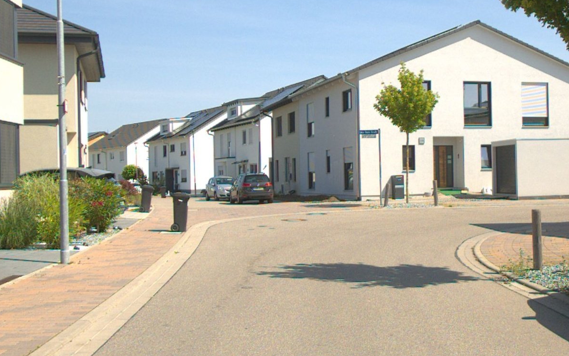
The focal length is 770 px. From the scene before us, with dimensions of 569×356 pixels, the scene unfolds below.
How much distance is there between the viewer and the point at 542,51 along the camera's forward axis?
39.7m

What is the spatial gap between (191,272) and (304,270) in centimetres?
181

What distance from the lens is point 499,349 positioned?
693 centimetres

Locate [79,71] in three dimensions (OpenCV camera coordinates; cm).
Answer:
(-747, -373, 2872)

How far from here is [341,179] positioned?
4068cm

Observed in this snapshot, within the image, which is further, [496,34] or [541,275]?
[496,34]

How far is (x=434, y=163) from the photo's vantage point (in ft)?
130

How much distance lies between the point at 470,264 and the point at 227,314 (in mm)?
6020

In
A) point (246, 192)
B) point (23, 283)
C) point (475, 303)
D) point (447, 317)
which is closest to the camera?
point (447, 317)

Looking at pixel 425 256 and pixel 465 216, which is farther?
pixel 465 216

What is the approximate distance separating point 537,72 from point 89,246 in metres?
30.2

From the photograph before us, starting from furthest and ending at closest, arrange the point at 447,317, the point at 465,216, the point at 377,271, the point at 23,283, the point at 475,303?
the point at 465,216
the point at 377,271
the point at 23,283
the point at 475,303
the point at 447,317

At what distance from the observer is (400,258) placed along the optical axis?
14116 mm

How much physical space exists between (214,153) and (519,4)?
213 ft

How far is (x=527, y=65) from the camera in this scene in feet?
130

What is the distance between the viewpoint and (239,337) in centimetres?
737

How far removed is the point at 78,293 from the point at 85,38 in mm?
19045

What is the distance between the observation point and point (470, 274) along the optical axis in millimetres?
11946

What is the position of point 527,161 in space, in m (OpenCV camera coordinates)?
(10.88, -0.70, 33.94)

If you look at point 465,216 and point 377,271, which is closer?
point 377,271

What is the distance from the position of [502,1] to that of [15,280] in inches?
314

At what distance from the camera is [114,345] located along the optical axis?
7087 millimetres

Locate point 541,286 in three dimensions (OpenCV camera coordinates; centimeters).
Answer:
(355, 143, 1048)
